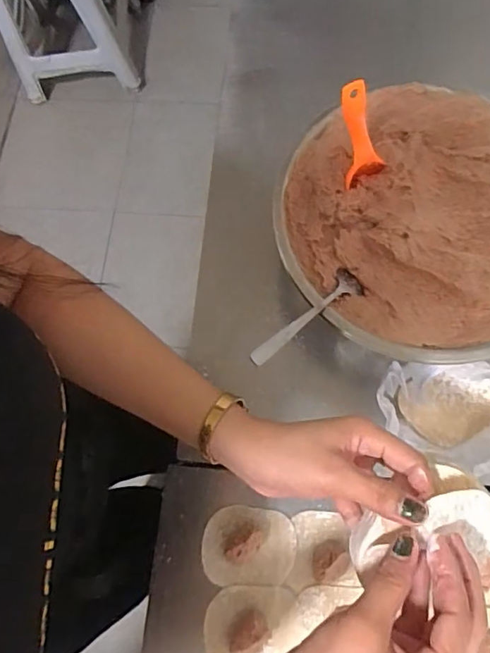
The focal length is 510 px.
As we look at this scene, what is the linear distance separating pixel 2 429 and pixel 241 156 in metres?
0.448

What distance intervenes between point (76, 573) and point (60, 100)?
1598 millimetres

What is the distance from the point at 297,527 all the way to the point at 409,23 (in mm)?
940

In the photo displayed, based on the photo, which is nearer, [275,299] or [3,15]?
[275,299]

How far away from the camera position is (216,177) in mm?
670

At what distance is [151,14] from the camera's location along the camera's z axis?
5.691 ft

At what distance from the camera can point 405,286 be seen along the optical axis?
464 mm

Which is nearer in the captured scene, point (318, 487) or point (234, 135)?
point (318, 487)

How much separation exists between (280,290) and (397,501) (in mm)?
320

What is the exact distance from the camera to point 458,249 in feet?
1.494

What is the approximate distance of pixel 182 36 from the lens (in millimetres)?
1784

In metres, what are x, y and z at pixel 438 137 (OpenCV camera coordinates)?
(0.182, -0.178, 0.467)

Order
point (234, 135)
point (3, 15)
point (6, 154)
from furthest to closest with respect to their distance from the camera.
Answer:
1. point (6, 154)
2. point (3, 15)
3. point (234, 135)

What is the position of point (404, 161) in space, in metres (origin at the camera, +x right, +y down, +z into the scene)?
(0.145, -0.150, 0.455)

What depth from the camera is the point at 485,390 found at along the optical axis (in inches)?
20.27

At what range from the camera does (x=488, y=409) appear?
1.668 feet

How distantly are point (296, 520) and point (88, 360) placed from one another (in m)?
0.286

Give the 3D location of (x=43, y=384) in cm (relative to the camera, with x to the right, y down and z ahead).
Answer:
(-14.5, 4.2, 38.2)

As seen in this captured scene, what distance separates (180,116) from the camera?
5.148 feet

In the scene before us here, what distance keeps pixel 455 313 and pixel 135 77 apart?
145.4 centimetres

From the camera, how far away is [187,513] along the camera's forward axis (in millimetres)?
539

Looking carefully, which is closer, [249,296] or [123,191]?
[249,296]

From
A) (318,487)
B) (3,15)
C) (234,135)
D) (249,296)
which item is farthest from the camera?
(3,15)
